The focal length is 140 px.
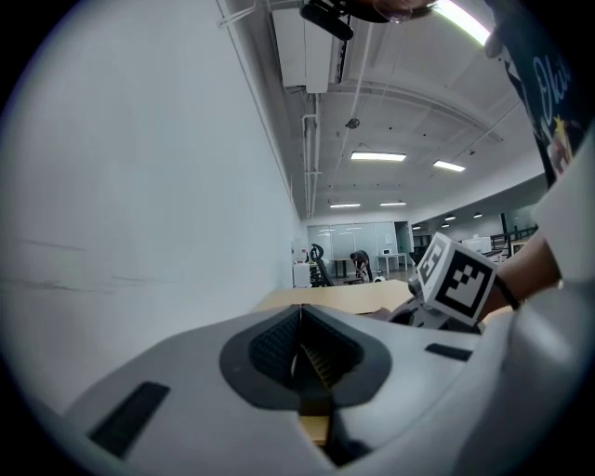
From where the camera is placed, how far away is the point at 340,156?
2.47 meters

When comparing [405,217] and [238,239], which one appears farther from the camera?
[405,217]

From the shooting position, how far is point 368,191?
528.5cm

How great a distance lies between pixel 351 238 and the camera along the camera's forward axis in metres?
5.16

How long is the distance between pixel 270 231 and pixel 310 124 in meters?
1.67

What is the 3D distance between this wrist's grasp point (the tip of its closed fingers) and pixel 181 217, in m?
0.38

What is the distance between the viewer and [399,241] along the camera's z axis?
16.494 feet

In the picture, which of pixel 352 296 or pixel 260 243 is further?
pixel 260 243

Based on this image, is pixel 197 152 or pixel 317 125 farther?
pixel 317 125

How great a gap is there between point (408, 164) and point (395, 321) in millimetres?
5142

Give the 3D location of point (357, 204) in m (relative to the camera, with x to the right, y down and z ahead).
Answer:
(2.292, -1.283, 5.106)

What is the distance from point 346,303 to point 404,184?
6.17 m

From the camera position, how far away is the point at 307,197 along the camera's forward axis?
379.7 cm

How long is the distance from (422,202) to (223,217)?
22.947ft

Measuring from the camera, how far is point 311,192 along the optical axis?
3770mm

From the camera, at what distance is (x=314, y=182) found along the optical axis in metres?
3.08

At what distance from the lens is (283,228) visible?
69.35 inches

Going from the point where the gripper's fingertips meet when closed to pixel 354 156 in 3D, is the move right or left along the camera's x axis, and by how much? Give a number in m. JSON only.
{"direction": "right", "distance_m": 1.040}

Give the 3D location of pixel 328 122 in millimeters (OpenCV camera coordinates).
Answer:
(591, -2254, 2235)

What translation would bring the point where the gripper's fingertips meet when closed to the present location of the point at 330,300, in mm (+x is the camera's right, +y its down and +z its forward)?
(172, 297, 623)

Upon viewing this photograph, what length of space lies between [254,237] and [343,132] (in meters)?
3.06

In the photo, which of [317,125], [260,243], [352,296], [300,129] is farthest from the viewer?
[300,129]

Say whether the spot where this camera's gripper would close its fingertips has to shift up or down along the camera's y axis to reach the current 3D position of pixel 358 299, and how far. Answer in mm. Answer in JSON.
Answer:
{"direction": "down", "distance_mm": 284}

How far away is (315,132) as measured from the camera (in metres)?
1.72

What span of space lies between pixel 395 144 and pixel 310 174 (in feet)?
7.88

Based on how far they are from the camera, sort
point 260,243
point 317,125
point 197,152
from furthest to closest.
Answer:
point 317,125, point 260,243, point 197,152

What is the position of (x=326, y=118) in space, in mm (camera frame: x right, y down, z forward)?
(541, -2267, 2151)
